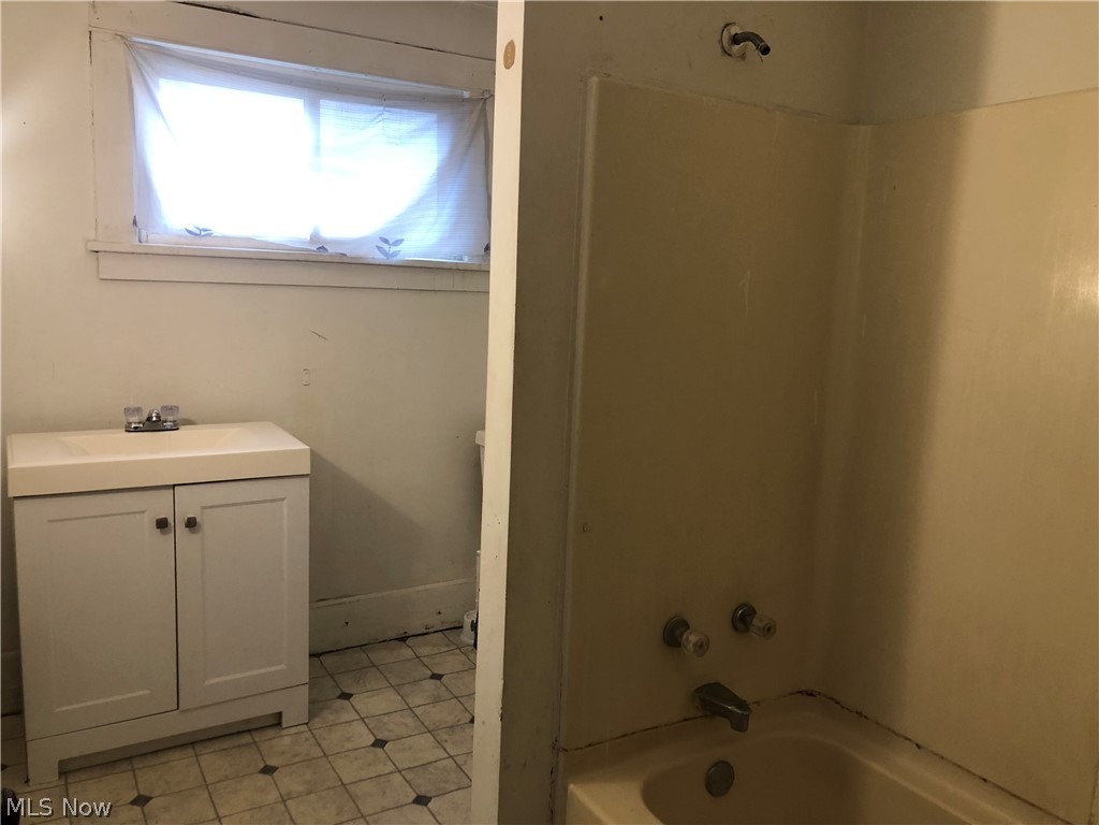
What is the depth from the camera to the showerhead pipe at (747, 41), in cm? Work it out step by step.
Edges: (720, 33), (769, 55)
Physical size across the view ≈ 11.2 cm
Apparent size = sqrt((769 - 720)^2 + (55 - 33)^2) = 54 px
Focal length ≈ 890 px
Distance = focal length * physical size / apparent size = 890 * 11.2 / 54 = 184.6 cm
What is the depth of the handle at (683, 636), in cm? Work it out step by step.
Edges: (662, 628), (709, 642)
Physical size across the view ≈ 11.3 cm
Apparent size = sqrt((709 - 662)^2 + (642 - 628)^2) = 49 px
Distance = focal length * physical size / apparent size = 890 * 11.3 / 49 = 205.2 cm
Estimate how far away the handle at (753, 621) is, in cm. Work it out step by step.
Edges: (731, 615), (776, 626)
Physical size across the view ≈ 11.4 cm
Apparent size = sqrt((776 - 731)^2 + (626 - 615)^2) = 46 px
Distance = focal length * physical size / apparent size = 890 * 11.4 / 46 = 220.6 cm
